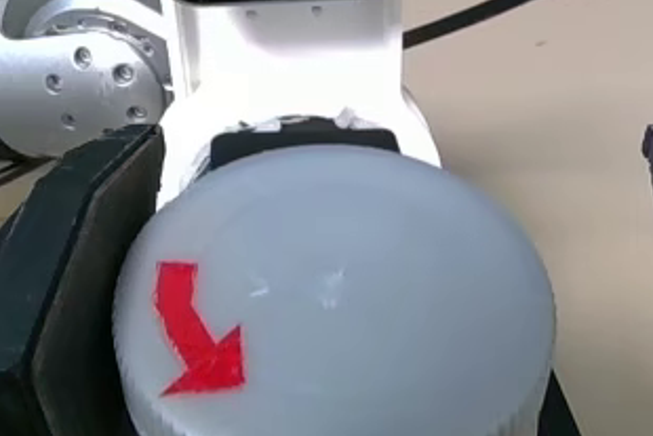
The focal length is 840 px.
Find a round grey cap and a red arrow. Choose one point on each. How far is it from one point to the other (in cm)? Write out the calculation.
Round grey cap: pixel (333, 306), depth ≈ 9.8 cm
Red arrow: pixel (211, 361), depth ≈ 9.3 cm
Difference across the image ≈ 1.5 cm
Depth difference = 9.8 - 9.3 = 0.5 cm
Total distance = √(difference across the image² + depth difference²) = √(1.5² + 0.5²) = 1.6 cm
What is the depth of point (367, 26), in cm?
18.2
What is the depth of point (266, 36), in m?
0.180
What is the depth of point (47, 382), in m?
0.083
